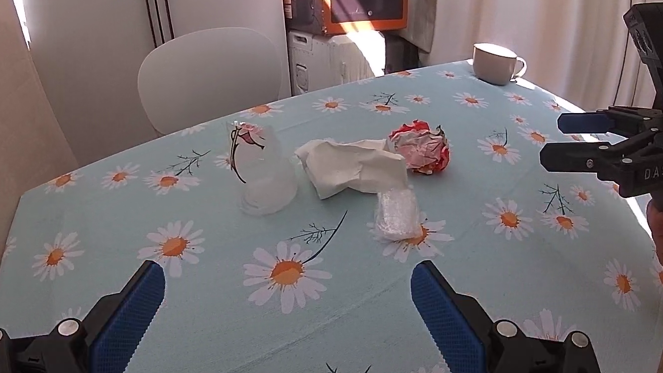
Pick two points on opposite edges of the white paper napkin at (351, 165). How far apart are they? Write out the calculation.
Physical size ≈ 8.5 cm
Opposite edges: (305, 171), (404, 159)
Size in the image = √((404 - 305)² + (171 - 159)²) = 100 px
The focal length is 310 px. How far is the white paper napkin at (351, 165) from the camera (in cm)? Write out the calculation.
Depth = focal length · physical size / size in the image = 310 · 8.5 / 100 = 26.4 cm
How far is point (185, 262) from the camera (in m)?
0.23
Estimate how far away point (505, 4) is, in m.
0.71
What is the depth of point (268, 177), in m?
0.25
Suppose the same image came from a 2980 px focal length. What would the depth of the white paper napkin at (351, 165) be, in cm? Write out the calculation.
Depth = focal length · physical size / size in the image = 2980 · 8.5 / 100 = 253.3 cm
